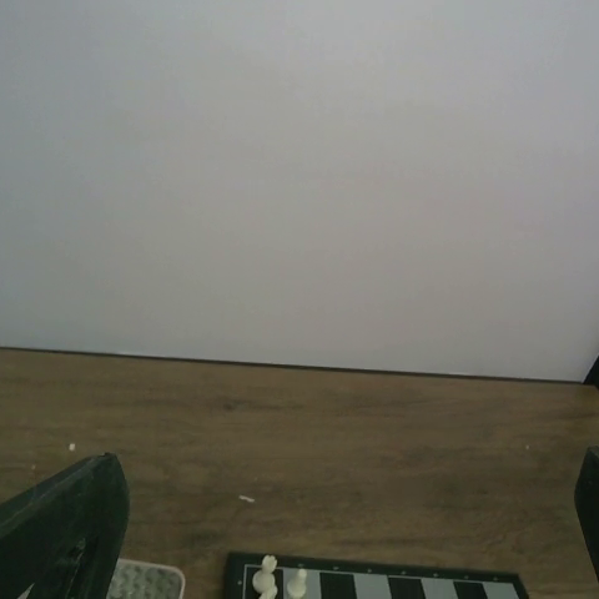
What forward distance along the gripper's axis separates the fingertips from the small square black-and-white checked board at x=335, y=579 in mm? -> Roughly 208mm.
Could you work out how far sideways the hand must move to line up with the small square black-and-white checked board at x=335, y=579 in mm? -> Approximately 13mm left.
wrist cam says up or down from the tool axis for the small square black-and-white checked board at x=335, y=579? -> Looks like down.
